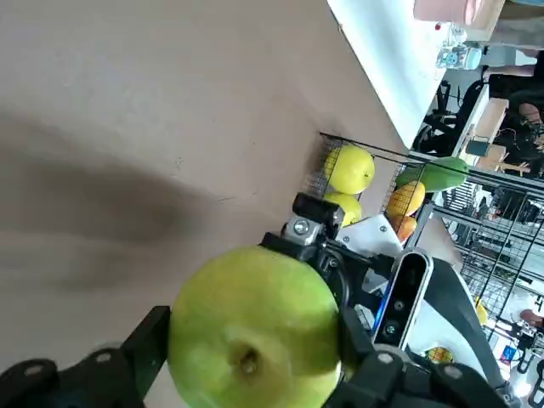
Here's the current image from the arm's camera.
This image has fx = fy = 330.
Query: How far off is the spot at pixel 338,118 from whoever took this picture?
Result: Roughly 78.4cm.
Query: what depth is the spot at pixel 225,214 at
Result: Roughly 60.6cm.
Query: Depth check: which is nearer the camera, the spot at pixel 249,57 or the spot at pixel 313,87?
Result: The spot at pixel 249,57.
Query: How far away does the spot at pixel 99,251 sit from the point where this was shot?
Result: Roughly 44.6cm.
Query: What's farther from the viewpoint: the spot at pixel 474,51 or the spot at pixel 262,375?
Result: The spot at pixel 474,51.
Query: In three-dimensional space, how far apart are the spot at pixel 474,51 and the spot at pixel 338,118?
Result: Roughly 64.3cm.
